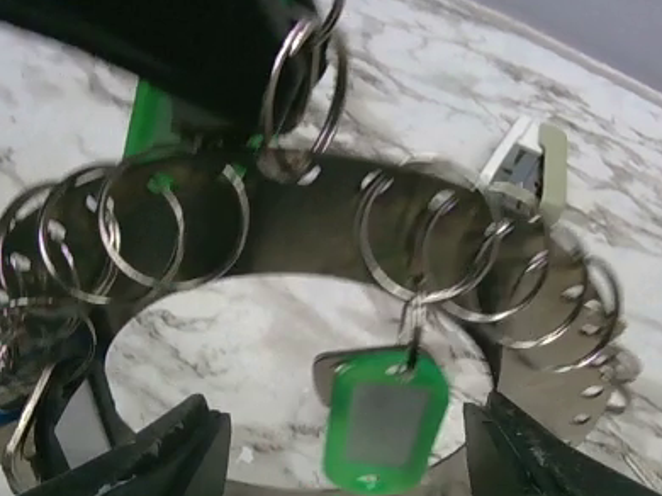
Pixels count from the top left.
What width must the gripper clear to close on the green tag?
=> 2.2cm.
